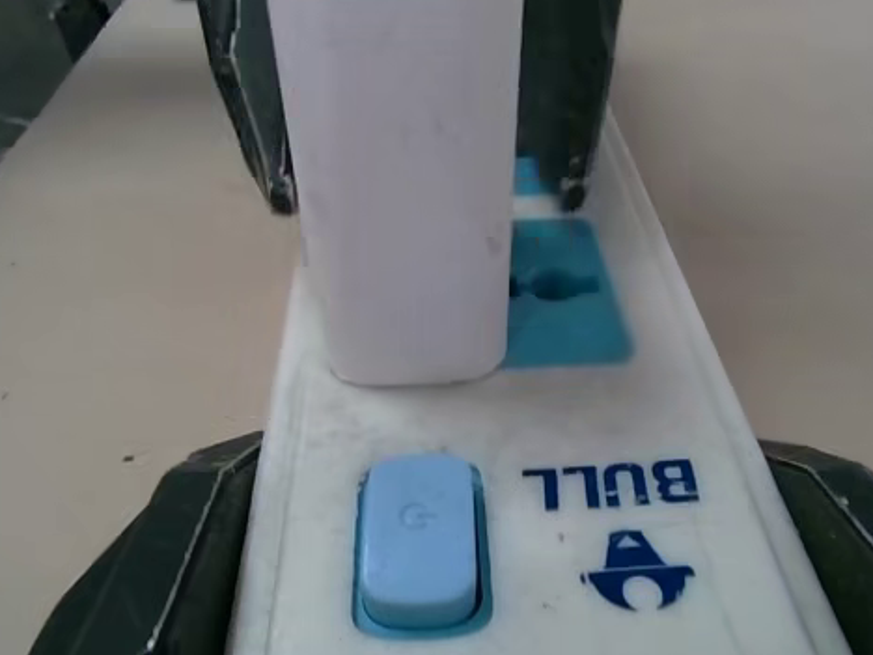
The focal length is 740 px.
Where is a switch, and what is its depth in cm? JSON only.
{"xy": [418, 538], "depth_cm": 7.1}
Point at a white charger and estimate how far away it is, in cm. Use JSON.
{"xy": [398, 163], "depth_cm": 7.1}
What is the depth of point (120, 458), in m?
0.127
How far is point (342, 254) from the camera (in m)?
0.077
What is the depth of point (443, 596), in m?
0.067
